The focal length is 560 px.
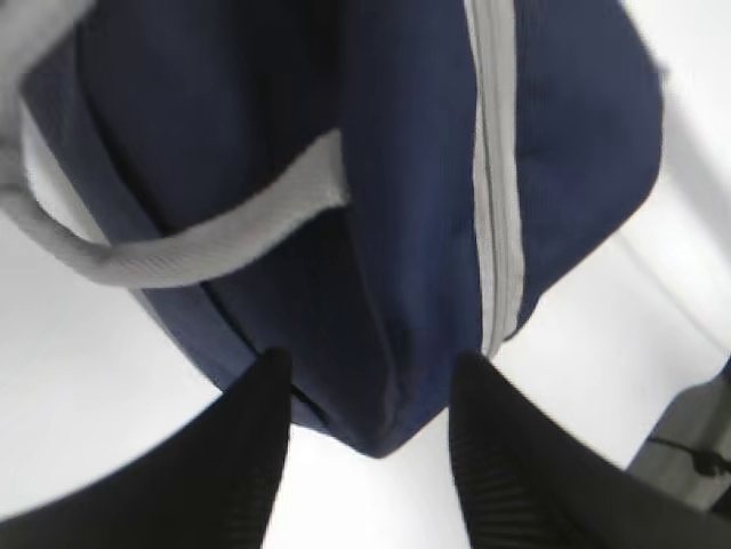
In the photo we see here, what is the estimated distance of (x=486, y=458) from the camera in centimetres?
9.4

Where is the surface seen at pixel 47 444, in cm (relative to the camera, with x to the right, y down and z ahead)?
(-17.0, 10.1, 30.3)

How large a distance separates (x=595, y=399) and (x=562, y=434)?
39.6cm

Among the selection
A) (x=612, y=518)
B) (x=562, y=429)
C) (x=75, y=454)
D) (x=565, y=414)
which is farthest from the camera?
(x=565, y=414)

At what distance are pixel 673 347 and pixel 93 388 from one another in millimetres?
442

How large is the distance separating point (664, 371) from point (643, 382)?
0.03 meters

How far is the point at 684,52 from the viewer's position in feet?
1.72

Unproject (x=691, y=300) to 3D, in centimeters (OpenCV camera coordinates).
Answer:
(28.3, 3.8, 49.3)

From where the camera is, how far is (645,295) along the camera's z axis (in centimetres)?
47.5

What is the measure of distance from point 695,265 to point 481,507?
486mm

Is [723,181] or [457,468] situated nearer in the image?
[457,468]

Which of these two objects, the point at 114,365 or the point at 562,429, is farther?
the point at 114,365

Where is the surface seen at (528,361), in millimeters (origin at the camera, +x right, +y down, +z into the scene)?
(123, 80, 425)

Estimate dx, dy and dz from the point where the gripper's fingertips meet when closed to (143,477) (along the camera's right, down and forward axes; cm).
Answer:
(-2.9, -0.5, -5.1)

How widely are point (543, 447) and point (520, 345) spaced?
358 millimetres

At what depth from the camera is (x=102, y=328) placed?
32.0 cm

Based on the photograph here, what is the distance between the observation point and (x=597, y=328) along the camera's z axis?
17.82 inches

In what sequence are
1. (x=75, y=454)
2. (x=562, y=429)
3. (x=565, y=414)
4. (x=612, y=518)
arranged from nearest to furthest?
(x=612, y=518), (x=562, y=429), (x=75, y=454), (x=565, y=414)

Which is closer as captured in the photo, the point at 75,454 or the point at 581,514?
the point at 581,514

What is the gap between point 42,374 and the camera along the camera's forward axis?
1.004 ft

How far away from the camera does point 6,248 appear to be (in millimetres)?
306

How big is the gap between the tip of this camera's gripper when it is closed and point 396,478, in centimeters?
27.9

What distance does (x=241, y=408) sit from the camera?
0.293 feet

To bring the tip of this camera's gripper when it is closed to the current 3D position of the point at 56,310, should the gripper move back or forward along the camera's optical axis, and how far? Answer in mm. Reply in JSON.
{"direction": "forward", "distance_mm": 191}

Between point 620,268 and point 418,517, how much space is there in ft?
0.85

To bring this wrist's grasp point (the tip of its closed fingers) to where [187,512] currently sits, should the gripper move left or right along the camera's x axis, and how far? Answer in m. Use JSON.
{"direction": "left", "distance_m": 0.021}

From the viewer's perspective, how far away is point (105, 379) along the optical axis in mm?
318
